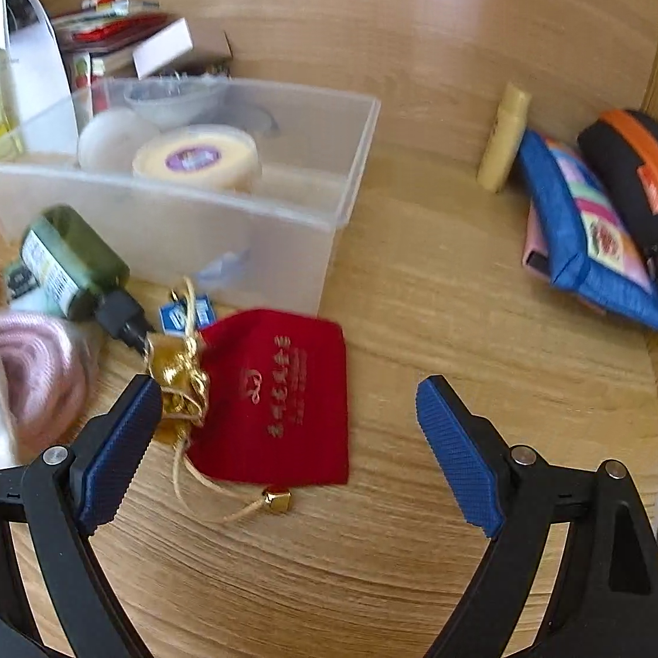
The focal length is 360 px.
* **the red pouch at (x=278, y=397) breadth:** 5.9 centimetres
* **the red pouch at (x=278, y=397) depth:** 14.4 centimetres
